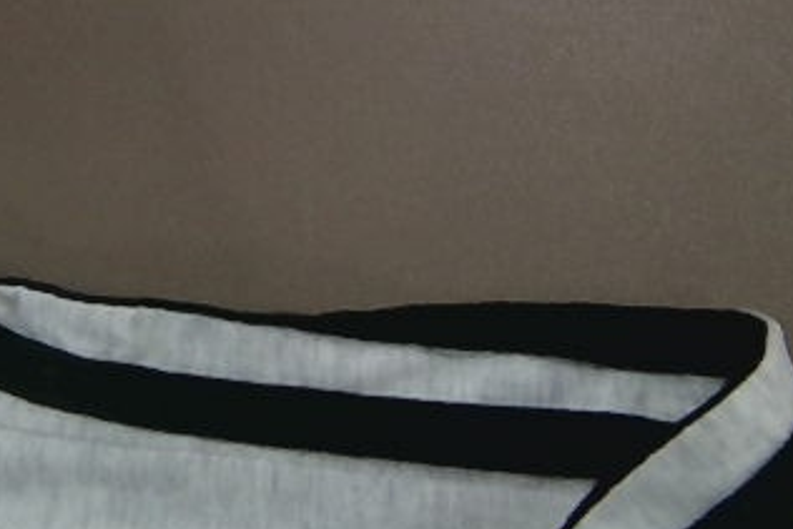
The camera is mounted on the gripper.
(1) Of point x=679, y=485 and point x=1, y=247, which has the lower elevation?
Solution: point x=1, y=247
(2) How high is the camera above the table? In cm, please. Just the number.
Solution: 22.3
